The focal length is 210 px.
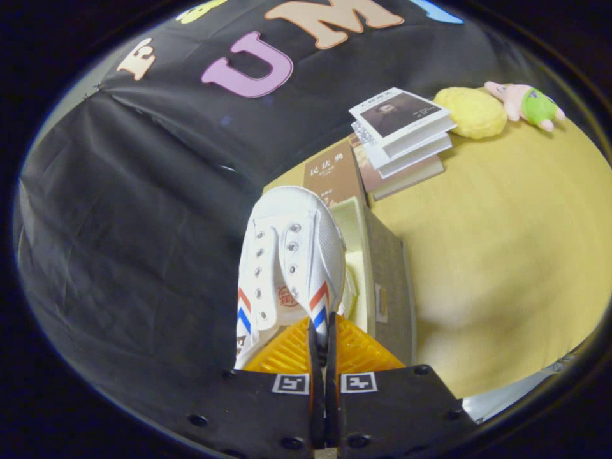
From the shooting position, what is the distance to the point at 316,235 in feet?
0.48

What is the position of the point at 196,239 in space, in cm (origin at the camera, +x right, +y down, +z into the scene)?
(-43.7, 4.0, 75.5)

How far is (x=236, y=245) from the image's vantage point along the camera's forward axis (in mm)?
869

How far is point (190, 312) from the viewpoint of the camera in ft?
2.06

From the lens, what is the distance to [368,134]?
44.1cm

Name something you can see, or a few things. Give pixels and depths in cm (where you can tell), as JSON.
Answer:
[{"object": "brown-covered book", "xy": [332, 173], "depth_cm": 52.0}, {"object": "pink-and-green plush toy", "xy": [526, 103]}, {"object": "yellow table", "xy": [505, 242]}, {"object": "yellow knobbly plush ball", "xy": [472, 111], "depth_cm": 24.5}]

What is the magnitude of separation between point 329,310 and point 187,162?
945mm

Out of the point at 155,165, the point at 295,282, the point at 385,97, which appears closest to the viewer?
the point at 295,282

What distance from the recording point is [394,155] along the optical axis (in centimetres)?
34.5

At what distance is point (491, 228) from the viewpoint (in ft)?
0.78

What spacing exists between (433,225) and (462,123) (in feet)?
0.85

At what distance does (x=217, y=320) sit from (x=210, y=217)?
482 millimetres

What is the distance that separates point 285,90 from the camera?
61.1 centimetres

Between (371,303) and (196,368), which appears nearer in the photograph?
(371,303)

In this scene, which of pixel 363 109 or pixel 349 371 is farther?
pixel 363 109

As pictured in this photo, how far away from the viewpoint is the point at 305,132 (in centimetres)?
77.2

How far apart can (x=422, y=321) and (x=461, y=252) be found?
14.0 centimetres

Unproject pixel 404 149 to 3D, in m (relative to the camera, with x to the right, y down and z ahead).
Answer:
(0.179, -0.174, 0.332)
